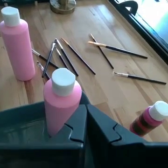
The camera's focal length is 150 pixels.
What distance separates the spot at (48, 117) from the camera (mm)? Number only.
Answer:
212
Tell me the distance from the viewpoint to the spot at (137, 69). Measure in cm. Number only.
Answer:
43.4
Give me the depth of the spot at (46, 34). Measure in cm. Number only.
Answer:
46.7
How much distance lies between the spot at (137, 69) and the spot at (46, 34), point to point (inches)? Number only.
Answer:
11.5
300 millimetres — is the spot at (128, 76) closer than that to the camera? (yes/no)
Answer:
no
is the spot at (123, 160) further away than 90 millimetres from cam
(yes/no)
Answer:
no
